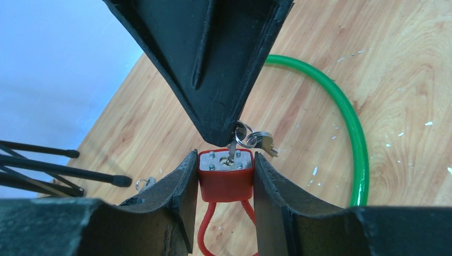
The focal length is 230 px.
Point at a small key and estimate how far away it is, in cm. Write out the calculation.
Pixel: (261, 137)
Opposite edges: (261, 148), (269, 132)
Size in pixels = √((269 - 261)² + (148 - 132)²) = 18 px
Actual size ≈ 1.0 cm
Depth = focal length · actual size / size in pixels = 230 · 1.0 / 18 = 12.8 cm
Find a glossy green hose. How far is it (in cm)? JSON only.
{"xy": [360, 188], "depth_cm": 18.9}
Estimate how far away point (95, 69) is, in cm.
52.0
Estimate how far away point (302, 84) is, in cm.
27.4
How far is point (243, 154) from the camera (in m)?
0.136
